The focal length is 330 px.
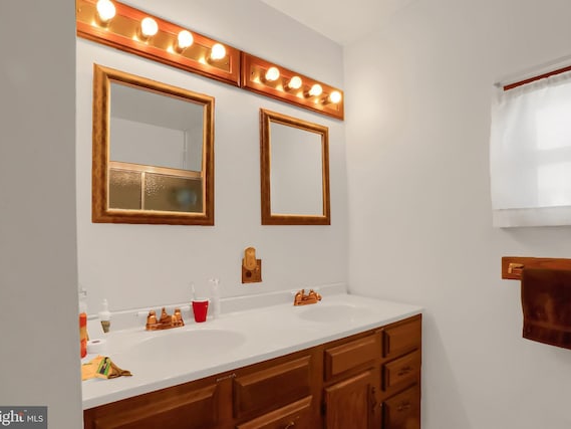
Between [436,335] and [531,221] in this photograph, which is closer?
[531,221]

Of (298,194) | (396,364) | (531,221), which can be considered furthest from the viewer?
(298,194)

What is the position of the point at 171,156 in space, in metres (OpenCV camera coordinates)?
(-0.53, -0.27, 1.57)

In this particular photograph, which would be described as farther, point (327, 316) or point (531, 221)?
point (327, 316)

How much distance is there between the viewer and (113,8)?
1379mm

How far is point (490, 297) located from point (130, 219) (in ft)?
5.53

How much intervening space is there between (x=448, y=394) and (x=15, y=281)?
1961mm

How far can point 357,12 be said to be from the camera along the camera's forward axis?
1.97 metres

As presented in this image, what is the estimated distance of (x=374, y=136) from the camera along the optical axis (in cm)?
210

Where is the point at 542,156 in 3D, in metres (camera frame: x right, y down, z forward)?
(1.11, -0.25, 1.38)

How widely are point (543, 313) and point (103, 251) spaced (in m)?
1.79

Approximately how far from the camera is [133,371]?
3.37 feet

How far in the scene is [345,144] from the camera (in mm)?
2303

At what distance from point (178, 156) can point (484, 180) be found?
4.87 feet

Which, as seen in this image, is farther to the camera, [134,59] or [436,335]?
[436,335]

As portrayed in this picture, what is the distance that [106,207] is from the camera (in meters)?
1.38

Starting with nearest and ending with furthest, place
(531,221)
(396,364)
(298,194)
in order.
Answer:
(531,221), (396,364), (298,194)

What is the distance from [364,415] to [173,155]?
4.90ft

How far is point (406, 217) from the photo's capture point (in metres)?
1.90

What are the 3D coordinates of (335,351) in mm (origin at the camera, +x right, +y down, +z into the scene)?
(211, 569, 1376)

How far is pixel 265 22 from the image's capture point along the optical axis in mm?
1925

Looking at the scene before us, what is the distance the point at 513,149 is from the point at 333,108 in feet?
3.69

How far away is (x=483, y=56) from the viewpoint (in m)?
1.60
